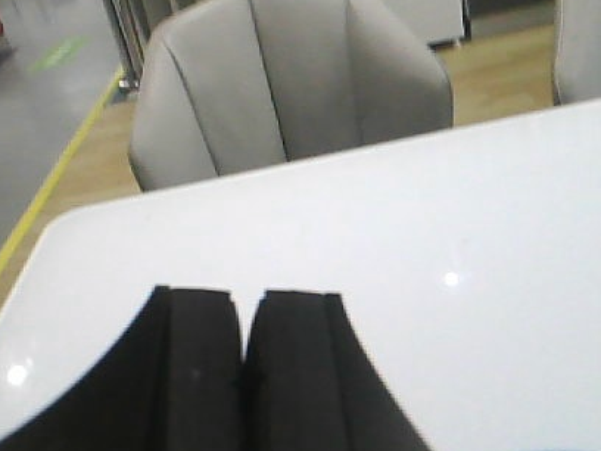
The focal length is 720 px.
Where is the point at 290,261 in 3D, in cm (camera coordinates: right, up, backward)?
(-1.0, -3.5, -71.0)

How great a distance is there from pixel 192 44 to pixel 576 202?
630mm

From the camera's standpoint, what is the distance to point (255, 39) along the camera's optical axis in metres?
1.119

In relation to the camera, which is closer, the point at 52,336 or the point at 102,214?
the point at 52,336

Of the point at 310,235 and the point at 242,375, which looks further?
the point at 310,235

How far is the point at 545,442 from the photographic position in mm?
480

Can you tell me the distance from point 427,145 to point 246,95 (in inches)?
14.59

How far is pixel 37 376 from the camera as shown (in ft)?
2.103

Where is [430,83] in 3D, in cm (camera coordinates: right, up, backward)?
(18.6, 20.3, -103.8)

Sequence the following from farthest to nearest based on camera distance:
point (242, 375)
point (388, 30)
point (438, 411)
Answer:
point (388, 30), point (438, 411), point (242, 375)

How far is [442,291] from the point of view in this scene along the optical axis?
627 mm

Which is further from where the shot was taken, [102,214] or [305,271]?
[102,214]

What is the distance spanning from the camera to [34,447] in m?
0.073

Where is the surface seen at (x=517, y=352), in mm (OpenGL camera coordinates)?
(157, -92, -549)

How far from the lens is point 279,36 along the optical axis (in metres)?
1.110

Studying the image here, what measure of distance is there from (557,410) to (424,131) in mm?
626

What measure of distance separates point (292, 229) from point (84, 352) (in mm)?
244

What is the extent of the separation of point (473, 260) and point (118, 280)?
35.6 centimetres

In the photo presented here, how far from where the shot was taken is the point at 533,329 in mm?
567

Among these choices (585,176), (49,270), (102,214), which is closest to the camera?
(585,176)

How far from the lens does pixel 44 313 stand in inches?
28.61

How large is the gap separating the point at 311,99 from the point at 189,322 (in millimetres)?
1047

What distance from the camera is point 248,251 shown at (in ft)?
2.436
